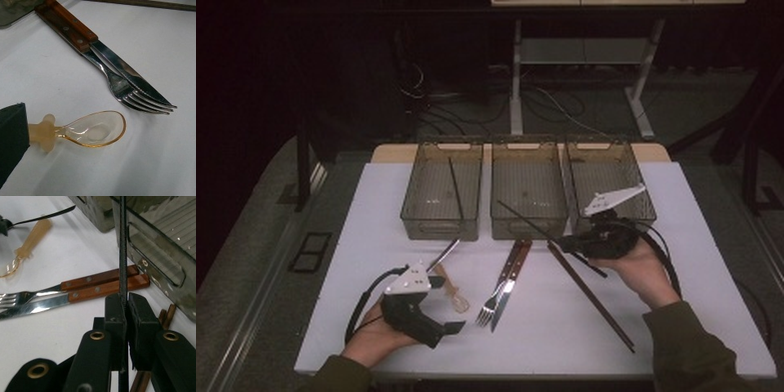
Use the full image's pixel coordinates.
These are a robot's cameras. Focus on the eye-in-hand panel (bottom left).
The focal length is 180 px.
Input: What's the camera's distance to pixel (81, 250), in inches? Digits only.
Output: 10.3
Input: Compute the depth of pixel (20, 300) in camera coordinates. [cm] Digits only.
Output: 23.2
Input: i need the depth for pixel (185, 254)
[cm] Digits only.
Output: 13.1
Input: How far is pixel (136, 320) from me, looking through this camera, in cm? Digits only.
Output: 7.8
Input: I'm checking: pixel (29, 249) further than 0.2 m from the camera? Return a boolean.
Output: true
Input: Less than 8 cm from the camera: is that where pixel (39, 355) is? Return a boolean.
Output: false
